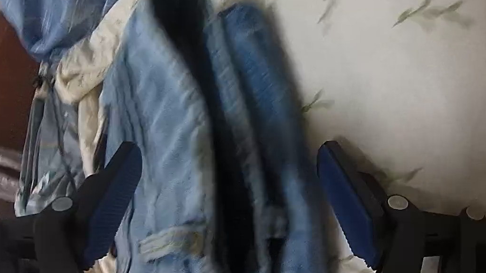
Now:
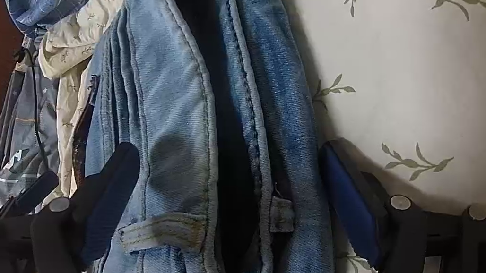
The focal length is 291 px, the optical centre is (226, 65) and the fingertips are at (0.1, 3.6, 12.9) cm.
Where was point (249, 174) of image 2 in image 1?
[243, 188]
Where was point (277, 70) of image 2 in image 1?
[263, 91]
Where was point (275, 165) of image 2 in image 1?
[267, 178]
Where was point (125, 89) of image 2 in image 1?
[131, 120]
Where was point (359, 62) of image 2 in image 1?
[335, 79]
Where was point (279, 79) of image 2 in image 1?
[265, 100]
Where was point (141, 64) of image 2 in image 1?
[143, 95]
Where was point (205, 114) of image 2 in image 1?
[202, 137]
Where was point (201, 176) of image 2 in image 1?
[201, 193]
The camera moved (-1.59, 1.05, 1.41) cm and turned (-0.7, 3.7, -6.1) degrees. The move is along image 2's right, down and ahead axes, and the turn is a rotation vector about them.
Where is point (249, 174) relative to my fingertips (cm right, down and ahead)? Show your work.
Same point in image 1: (243, 188)
Lens distortion: small
Corrected for the turn = (243, 188) rotated by (0.7, -3.7, 6.1) degrees = (211, 184)
Parallax in x = 211 − 249 = -38 px
Pixels from centre = 211 − 226 = -15 px
Depth = (focal length × move right − pixels from centre × move ahead) / parallax = (291 × (-1.59) − (-15) × 1.41) / (-38) = (-462.69 − (-21.15)) / (-38) = -441.54 / (-38) = 11.6 cm
Right of the camera ≈ 1.0 cm
Down from the camera ≈ 4.5 cm
Offset = (right, down, depth) − fingertips = (1.0, 4.5, 11.6) − (0.1, 3.6, 12.9) = (0.9, 0.9, -1.3) cm
If I closed now, would that point be between the fingertips? yes
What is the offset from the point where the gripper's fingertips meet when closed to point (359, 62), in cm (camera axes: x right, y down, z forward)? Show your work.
Same point in image 1: (335, 79)
Lens distortion: too large to triangulate
Depth by eye ≈ 11.2 cm
Right of the camera ≈ 5.5 cm
Down from the camera ≈ -0.2 cm
Offset = (right, down, depth) − fingertips = (5.5, -0.2, 11.2) − (0.1, 3.6, 12.9) = (5.4, -3.8, -1.7) cm
If I closed now, would that point be between the fingertips? no
